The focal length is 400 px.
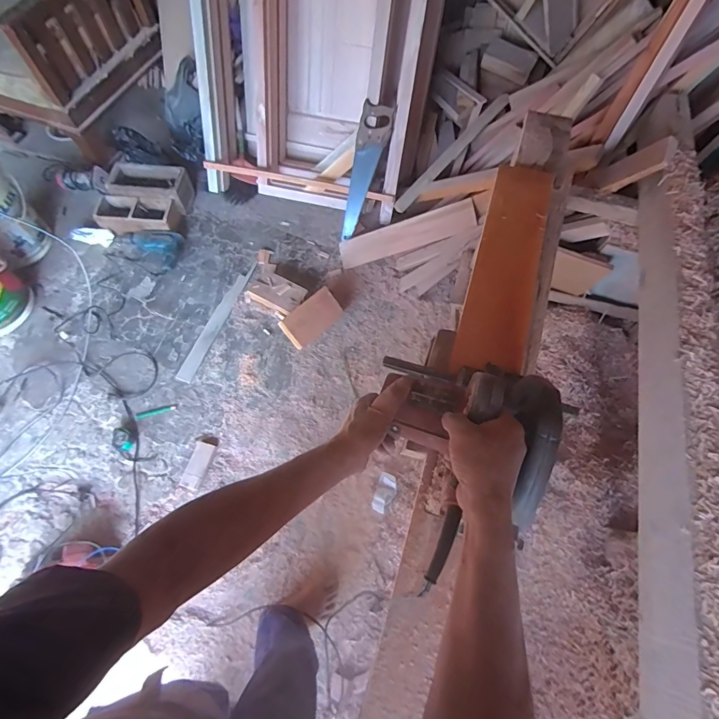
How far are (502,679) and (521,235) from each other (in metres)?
0.744

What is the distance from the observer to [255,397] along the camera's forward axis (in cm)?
140.5

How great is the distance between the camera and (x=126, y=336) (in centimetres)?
150.1

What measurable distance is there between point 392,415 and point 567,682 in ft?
3.268

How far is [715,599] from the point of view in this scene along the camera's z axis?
55.9 cm

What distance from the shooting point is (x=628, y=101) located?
109.7 centimetres

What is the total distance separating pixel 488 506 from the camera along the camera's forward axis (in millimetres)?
378

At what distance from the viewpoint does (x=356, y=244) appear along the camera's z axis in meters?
1.671

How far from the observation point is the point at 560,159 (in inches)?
37.32

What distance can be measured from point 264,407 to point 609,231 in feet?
4.006

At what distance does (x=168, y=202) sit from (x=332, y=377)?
40.34 inches

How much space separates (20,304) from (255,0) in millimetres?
1399

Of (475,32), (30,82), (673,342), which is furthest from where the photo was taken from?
(475,32)

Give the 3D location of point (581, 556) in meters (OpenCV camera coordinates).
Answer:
(0.607, 0.539, 1.086)

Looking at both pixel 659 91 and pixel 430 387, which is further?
pixel 659 91

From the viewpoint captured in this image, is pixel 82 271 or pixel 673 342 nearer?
pixel 673 342

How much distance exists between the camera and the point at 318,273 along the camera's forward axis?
164.7 cm

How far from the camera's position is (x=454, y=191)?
156.3 cm

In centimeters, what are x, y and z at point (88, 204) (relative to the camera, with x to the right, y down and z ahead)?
(-121.9, -69.8, 178.5)

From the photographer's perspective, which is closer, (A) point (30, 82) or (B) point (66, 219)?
(A) point (30, 82)

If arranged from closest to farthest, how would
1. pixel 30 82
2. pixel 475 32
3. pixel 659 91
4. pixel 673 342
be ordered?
pixel 673 342
pixel 659 91
pixel 30 82
pixel 475 32

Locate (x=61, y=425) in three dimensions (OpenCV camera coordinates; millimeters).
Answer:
(-1006, 221, 1339)

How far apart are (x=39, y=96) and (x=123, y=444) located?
1.464 m
